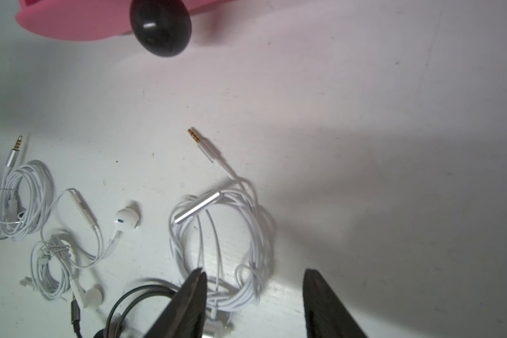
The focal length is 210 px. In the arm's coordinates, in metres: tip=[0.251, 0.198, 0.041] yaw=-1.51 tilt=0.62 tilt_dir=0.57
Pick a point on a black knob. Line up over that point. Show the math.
Black knob: pixel (161, 24)
Going straight down, the gripper lands at: (271, 252)
Error right in the image ≈ -0.045 m
Error up in the image ≈ 0.115 m
Image right, in the arm's axes = (cos(yaw), sin(yaw)) = (cos(-1.51), sin(-1.51)) = (0.061, -0.998)
Image up, in the arm's axes = (-sin(yaw), cos(yaw)) = (0.998, 0.061)
Move = error right × image right + error up × image up = -0.045 × (0.061, -0.998) + 0.115 × (0.998, 0.061) = (0.112, 0.052) m
New position = tip + move = (0.251, 0.198) + (0.112, 0.052) = (0.363, 0.250) m
Length of the move = √(0.112² + 0.052²) = 0.123 m
Already lined up (within 0.02 m)? 0.123 ≥ 0.02, so no
